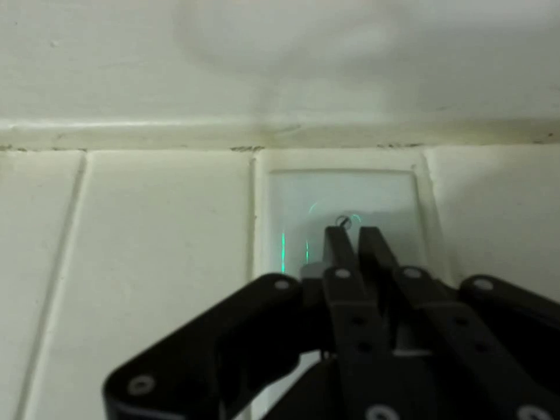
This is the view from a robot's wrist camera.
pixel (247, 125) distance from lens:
200 millimeters
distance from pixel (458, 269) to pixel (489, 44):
121 millimeters
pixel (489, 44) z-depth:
222 millimeters
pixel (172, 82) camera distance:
209 millimeters
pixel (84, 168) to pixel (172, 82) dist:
60 millimeters
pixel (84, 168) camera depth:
206 millimeters
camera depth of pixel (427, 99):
205 millimeters
